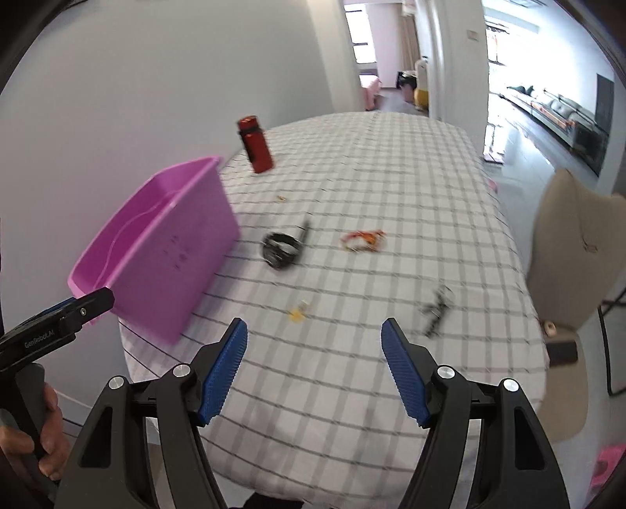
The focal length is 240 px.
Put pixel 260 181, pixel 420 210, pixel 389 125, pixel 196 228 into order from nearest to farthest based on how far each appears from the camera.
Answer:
pixel 196 228 < pixel 420 210 < pixel 260 181 < pixel 389 125

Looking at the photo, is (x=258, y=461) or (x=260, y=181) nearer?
(x=258, y=461)

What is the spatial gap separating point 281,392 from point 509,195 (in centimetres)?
235.6

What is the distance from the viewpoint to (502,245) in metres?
0.355

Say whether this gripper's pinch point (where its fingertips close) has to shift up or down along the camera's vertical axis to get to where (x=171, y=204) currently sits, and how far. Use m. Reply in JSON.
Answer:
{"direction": "up", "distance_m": 0.131}

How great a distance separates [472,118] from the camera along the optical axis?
1489mm

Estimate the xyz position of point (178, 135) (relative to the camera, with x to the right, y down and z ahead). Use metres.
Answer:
(-0.432, -0.419, 0.593)

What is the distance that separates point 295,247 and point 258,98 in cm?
93.7

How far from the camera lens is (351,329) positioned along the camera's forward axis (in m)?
0.331

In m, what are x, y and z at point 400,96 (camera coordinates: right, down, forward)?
(1.699, -3.342, 3.630)

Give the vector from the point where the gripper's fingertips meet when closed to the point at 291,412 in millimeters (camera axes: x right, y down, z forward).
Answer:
(-31, 151, 142)

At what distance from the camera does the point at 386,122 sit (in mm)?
821

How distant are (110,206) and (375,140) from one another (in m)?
0.825

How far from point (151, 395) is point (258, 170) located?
74.2 cm

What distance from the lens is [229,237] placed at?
483 millimetres

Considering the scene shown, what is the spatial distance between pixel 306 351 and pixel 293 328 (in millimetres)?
43

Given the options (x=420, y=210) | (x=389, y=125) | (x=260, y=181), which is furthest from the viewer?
(x=389, y=125)

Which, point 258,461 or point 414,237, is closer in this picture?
point 258,461

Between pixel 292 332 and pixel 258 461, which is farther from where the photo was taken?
pixel 292 332

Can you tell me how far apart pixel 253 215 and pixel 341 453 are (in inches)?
20.27

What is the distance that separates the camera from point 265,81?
92.6 cm

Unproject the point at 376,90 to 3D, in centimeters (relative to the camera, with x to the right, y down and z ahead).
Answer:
(117.4, -332.3, 352.6)

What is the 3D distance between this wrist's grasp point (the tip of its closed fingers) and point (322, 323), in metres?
0.222

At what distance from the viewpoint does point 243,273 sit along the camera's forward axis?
444 millimetres

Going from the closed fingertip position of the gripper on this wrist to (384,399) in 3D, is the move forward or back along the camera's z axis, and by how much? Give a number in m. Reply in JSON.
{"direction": "forward", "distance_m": 0.129}

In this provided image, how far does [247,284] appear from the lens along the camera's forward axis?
0.426 metres

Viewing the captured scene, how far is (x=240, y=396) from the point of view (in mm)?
295
